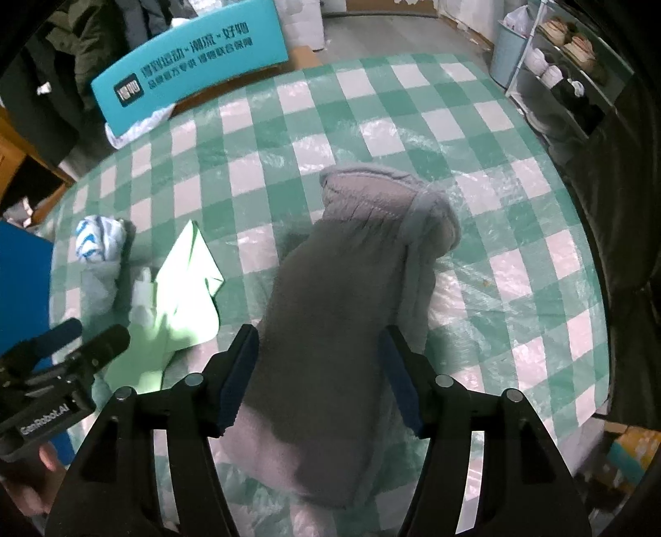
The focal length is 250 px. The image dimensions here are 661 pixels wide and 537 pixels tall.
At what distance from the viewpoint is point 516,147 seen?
0.525ft

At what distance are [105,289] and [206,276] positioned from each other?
10.4cm

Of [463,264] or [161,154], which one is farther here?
[161,154]

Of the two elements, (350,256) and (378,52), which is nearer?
(350,256)

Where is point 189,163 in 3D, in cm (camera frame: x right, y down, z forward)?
(-12.6, -10.0, 20.9)

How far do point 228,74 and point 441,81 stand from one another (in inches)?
12.77

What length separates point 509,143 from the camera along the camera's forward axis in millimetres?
163

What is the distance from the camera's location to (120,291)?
0.19 metres

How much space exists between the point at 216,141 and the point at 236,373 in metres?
0.21

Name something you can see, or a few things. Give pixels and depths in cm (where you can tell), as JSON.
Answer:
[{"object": "green checked table", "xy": [516, 231], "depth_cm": 15.4}, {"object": "shoe shelf", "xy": [562, 57]}, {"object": "grey fuzzy sock", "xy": [350, 289], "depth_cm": 12.9}]

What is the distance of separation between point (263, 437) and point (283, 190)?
17.5 centimetres

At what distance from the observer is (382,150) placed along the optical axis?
19.0cm

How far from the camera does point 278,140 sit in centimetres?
20.2

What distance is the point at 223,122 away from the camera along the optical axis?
208mm

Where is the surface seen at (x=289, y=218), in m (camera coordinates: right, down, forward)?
(-0.023, -0.037, 0.190)

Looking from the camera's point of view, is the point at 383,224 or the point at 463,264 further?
the point at 463,264

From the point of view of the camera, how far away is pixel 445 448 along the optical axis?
4.6cm

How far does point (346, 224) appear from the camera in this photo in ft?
0.45
